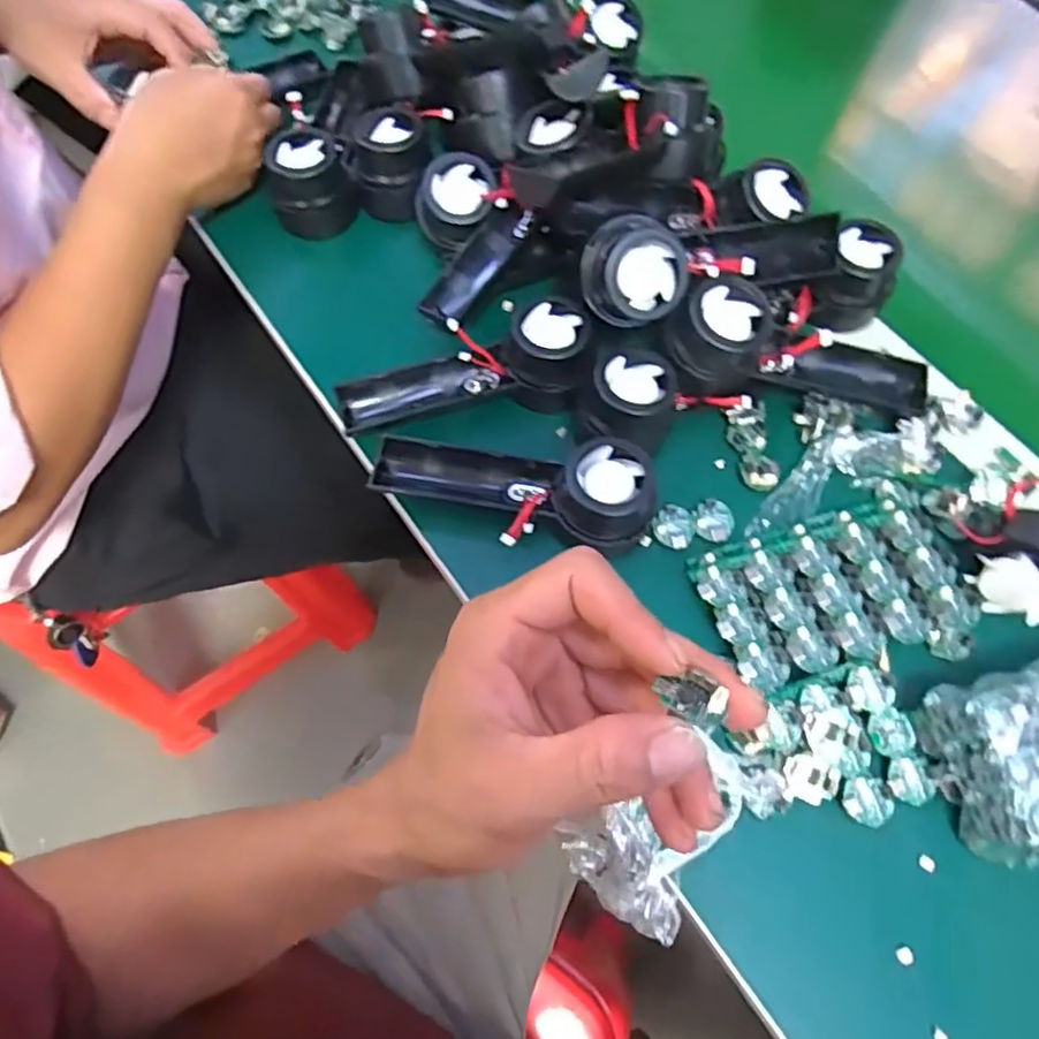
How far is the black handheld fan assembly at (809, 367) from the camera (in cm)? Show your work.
Endpoints: (663, 340), (926, 367)
True size: about 16.2 cm
Size in pixels = sqrt((926 - 663)^2 + (367 - 340)^2) = 264 px
Focal length: about 710 px
Depth = focal length * true size / size in pixels = 710 * 16.2 / 264 = 43.6 cm
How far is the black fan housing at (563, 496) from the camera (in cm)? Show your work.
Endpoints: (383, 439), (654, 509)
True size: about 16.6 cm
Size in pixels = sqrt((654 - 383)^2 + (509 - 439)^2) = 280 px
Depth = focal length * true size / size in pixels = 710 * 16.6 / 280 = 42.1 cm
